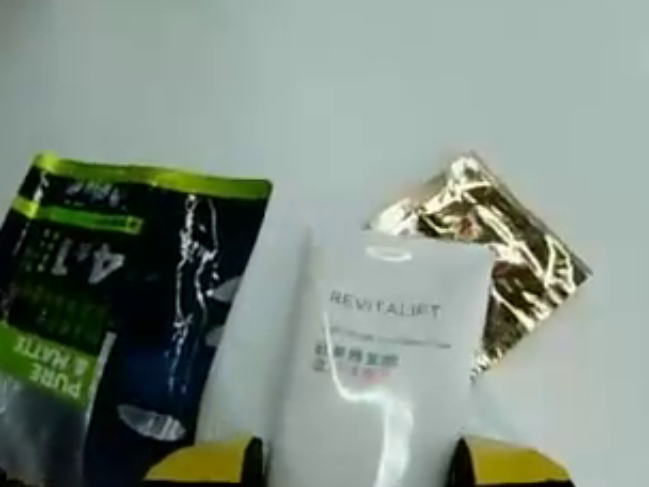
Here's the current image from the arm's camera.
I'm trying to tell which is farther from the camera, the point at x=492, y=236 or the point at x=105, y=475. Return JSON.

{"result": "point at x=492, y=236"}

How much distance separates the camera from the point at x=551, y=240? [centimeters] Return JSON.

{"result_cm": 15.1}

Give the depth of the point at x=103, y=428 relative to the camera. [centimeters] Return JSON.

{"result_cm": 12.6}

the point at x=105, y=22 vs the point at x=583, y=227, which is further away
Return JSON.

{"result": "point at x=105, y=22"}

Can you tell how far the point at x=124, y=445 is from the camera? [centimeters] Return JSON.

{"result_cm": 12.3}

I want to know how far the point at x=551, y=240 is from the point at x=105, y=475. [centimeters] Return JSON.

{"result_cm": 17.4}

